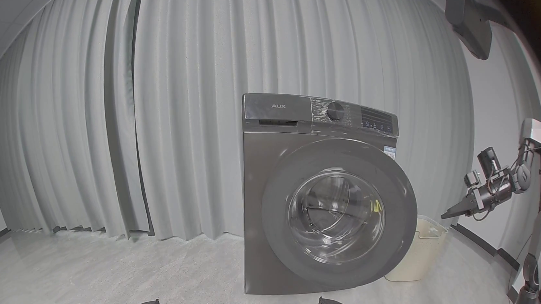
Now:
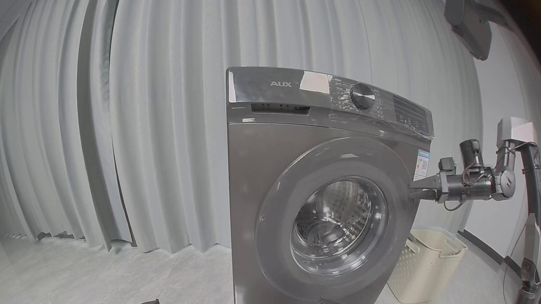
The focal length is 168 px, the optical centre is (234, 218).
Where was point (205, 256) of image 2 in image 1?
[216, 242]
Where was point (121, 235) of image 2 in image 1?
[139, 226]
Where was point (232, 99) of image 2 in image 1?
[246, 116]
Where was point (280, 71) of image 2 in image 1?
[278, 96]
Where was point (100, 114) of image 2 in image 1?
[125, 118]
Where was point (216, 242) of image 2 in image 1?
[225, 231]
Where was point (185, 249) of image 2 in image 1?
[198, 237]
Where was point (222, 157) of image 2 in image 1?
[231, 156]
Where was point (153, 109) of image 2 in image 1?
[173, 115]
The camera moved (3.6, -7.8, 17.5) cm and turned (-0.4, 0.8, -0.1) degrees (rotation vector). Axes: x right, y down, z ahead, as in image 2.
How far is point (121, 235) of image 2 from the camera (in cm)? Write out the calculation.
In image 1: (139, 226)
Lens distortion: too large to triangulate
Depth ≈ 116.2 cm
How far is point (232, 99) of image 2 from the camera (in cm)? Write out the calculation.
In image 1: (246, 116)
Lens distortion: too large to triangulate
Depth ≈ 29.2 cm
